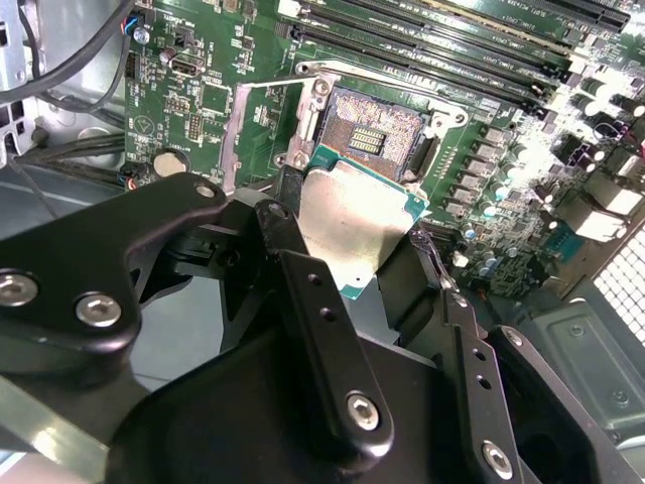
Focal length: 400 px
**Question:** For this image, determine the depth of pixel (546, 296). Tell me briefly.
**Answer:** Pixel (546, 296) is at a depth of 11.2 inches.

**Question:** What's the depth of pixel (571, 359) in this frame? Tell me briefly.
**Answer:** The distance between the lens and pixel (571, 359) is 9.1 inches.

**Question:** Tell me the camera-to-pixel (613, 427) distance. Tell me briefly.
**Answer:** From the lens, pixel (613, 427) is about 7.7 inches away.

